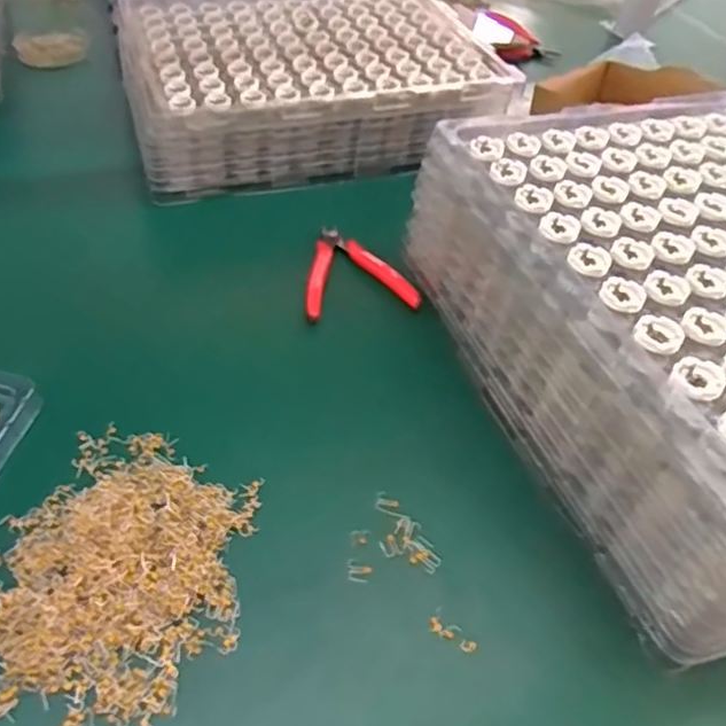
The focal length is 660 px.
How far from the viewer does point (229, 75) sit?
60.9 cm

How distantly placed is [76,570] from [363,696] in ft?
0.538

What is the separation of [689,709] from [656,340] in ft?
0.616

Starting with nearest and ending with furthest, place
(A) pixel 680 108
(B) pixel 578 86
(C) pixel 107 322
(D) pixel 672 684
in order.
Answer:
1. (D) pixel 672 684
2. (A) pixel 680 108
3. (B) pixel 578 86
4. (C) pixel 107 322

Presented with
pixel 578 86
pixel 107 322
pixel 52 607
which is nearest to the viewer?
pixel 52 607

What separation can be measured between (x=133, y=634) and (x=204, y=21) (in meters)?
0.615

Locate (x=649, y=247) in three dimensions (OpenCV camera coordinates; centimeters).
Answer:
(16.7, -6.9, 43.2)

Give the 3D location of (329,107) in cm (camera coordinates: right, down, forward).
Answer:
(-3.4, -23.0, 59.8)

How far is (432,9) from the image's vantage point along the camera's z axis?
2.450ft

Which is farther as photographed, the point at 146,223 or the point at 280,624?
the point at 146,223

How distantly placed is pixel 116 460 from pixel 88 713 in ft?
0.494

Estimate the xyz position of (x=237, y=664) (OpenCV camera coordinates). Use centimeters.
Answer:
(-6.6, 15.6, 33.4)

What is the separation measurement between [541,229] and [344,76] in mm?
295

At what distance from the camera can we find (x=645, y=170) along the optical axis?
494mm

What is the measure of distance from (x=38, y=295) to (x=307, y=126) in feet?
1.397

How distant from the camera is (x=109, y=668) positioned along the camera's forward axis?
1.038 ft

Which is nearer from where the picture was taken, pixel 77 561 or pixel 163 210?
pixel 77 561

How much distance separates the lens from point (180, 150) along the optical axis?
1.929 feet

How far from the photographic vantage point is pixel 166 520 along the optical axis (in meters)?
0.368

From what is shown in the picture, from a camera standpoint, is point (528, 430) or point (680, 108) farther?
point (680, 108)

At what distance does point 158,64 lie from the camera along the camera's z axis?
604 millimetres

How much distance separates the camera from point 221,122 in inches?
22.18

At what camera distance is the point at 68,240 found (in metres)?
0.769
